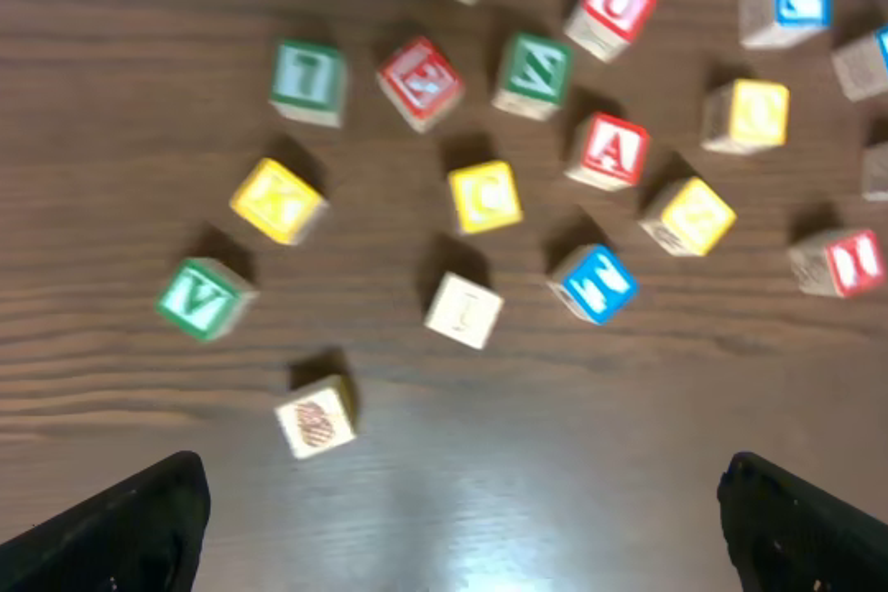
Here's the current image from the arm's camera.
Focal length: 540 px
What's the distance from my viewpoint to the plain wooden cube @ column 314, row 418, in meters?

Around 0.264m.

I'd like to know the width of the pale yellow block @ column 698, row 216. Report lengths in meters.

Roughly 0.032m.

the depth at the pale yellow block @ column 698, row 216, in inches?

Maybe 10.9in.

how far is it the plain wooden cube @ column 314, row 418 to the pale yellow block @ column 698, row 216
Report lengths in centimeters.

Around 22.1cm.

